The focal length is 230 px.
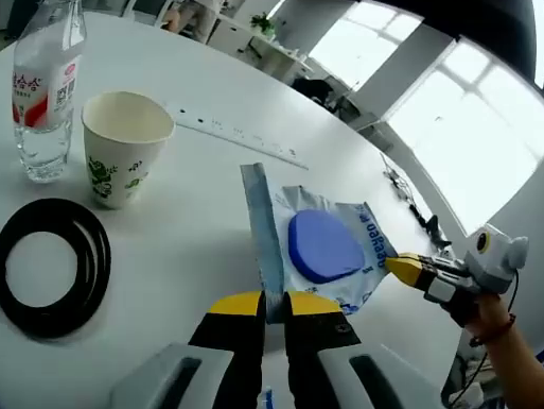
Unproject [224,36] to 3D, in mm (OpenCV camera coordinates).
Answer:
(-588, -2091, 2195)

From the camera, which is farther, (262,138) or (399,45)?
(399,45)

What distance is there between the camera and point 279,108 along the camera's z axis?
1.909 ft

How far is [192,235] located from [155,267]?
5.0cm

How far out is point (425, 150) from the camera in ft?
6.578

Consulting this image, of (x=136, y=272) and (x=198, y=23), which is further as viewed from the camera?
(x=198, y=23)

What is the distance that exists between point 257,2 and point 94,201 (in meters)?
5.646

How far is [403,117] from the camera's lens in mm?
2238

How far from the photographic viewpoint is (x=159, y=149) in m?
0.142

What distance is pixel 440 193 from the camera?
179.4cm

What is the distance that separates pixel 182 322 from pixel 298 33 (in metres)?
5.408

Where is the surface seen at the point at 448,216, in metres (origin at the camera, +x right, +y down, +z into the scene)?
(1.722, 0.131, 1.702)

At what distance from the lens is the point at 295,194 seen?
0.209 m

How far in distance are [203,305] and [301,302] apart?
10.3 centimetres

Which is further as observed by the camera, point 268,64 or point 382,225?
point 268,64

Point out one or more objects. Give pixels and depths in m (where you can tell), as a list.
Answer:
- white table (181,242): 0.186 m
- long white strip (234,133): 0.357 m
- paper cup (123,147): 0.114 m
- coiled black cable (49,263)
- water bottle (44,83)

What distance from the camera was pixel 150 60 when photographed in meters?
0.353

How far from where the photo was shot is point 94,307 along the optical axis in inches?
4.05
